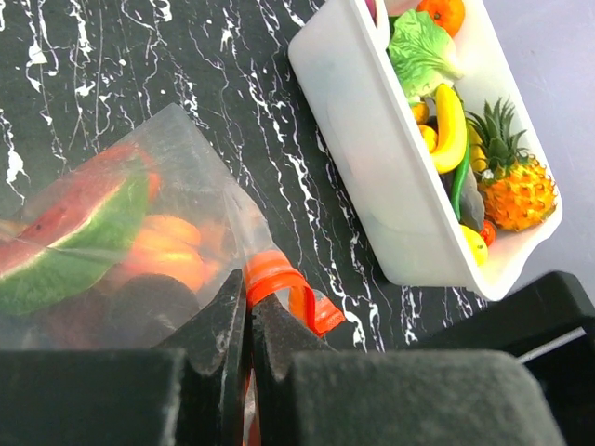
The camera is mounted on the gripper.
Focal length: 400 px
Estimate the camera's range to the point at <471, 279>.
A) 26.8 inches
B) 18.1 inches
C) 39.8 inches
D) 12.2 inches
B
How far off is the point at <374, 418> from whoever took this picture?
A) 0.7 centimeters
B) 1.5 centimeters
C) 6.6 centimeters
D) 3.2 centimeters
D
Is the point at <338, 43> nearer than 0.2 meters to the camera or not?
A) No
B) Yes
A
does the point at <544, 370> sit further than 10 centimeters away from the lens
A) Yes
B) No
A
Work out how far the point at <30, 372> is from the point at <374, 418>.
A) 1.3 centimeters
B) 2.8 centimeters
B
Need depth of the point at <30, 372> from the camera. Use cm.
3.1 centimeters.
